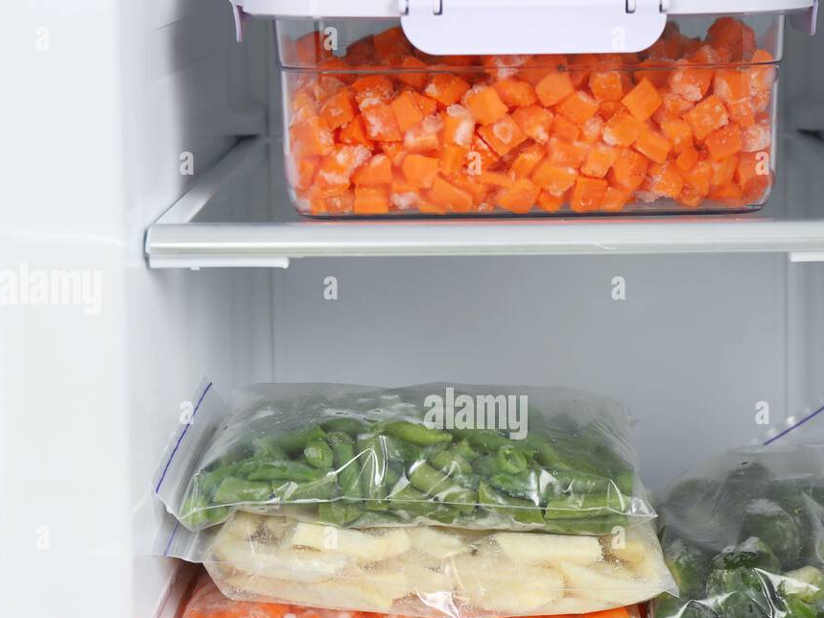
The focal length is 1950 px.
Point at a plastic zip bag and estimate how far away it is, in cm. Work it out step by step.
Location: (424, 569)
Opposite edges: (158, 551), (670, 581)
Apparent size = sqrt((670 - 158)^2 + (581 - 551)^2) = 513 px
Actual size: about 21.6 cm
Depth = focal length * actual size / apparent size = 1950 * 21.6 / 513 = 82.1 cm
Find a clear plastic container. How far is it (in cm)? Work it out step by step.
Location: (530, 121)
Opposite edges: (284, 125), (774, 121)
Apparent size = sqrt((774 - 284)^2 + (125 - 121)^2) = 490 px
Actual size: about 20.0 cm
Depth = focal length * actual size / apparent size = 1950 * 20.0 / 490 = 79.6 cm
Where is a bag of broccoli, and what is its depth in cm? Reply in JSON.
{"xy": [779, 546], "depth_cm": 85.5}
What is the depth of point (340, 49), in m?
0.80
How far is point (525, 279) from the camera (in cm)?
102.7
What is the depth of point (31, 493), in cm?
73.8
